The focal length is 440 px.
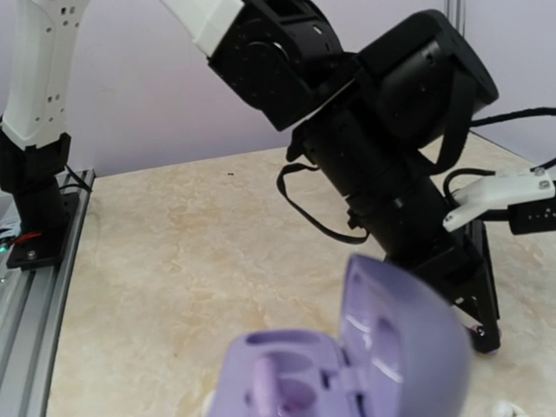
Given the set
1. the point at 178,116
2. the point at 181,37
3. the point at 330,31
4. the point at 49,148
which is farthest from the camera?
the point at 178,116

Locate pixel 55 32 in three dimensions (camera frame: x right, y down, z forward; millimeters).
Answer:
(-216, -174, 394)

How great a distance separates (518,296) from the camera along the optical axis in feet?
1.269

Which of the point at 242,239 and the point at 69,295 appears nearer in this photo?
the point at 69,295

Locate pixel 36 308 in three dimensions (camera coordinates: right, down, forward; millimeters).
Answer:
(-242, 102, 415)

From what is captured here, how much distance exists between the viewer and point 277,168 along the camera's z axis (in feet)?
2.341

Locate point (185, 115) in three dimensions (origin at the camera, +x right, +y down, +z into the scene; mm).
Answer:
(-159, -169, 783)

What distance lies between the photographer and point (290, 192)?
627 mm

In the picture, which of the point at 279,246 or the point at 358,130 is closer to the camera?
the point at 358,130

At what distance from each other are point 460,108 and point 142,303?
0.334 metres

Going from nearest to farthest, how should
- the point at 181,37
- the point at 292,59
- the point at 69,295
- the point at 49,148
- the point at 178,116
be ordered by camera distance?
the point at 292,59 → the point at 69,295 → the point at 49,148 → the point at 181,37 → the point at 178,116

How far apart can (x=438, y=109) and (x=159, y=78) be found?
606 millimetres

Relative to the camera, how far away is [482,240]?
0.312 m

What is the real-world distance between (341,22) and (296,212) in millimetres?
427

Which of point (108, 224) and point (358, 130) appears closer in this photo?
point (358, 130)

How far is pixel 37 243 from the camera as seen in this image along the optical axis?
1.699 feet

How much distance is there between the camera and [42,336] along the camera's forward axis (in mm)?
381

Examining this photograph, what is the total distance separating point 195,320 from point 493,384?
0.845 feet

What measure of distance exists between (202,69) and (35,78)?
0.374 metres

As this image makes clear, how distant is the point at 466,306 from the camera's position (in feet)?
0.958

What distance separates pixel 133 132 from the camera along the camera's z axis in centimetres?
77.1

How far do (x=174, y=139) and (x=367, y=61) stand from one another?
59.3 centimetres

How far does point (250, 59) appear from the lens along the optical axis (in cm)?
27.1
